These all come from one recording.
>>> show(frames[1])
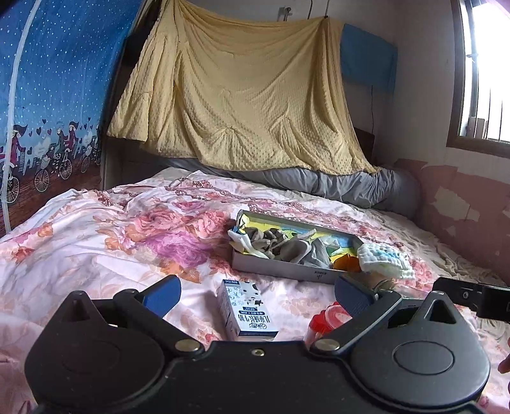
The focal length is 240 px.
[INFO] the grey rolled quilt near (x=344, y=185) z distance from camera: 125 cm
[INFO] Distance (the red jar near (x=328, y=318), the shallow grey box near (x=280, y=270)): 18 cm
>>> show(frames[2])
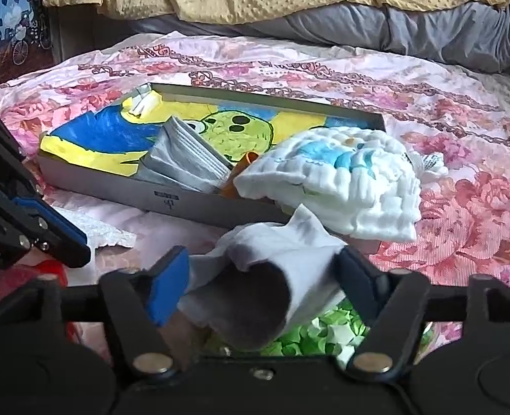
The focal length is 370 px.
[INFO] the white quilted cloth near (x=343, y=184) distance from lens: 20 cm
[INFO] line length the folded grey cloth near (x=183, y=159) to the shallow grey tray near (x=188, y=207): 4 cm
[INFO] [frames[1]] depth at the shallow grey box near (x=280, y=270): 44 cm
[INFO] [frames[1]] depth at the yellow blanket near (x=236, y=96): 145 cm
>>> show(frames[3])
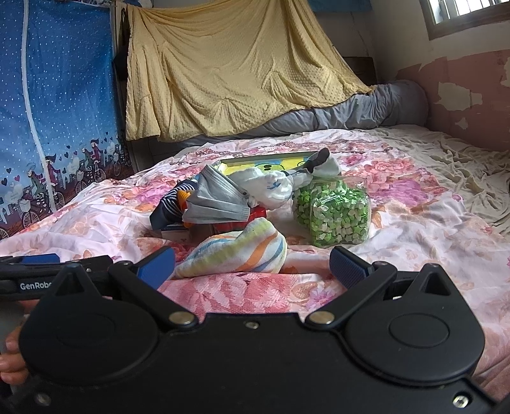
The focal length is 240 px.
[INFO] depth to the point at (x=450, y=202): 32 cm
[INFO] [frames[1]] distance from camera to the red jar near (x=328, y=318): 26 cm
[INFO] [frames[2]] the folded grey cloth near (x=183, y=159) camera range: 30 cm
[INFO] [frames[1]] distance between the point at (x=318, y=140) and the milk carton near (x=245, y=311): 122 cm
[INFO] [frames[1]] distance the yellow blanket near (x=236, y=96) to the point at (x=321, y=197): 90 cm
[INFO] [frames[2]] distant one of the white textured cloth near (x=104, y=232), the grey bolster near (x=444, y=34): the grey bolster
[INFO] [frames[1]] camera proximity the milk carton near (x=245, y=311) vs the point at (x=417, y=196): the milk carton near (x=245, y=311)
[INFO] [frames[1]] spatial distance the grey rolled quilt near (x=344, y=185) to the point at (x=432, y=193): 60 cm
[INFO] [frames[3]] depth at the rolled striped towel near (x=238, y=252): 21 cm
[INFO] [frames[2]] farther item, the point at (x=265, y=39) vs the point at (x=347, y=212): the point at (x=265, y=39)
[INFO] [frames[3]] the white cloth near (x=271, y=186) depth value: 31 cm
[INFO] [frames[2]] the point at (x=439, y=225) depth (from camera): 31 cm
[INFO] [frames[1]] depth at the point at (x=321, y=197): 118 cm
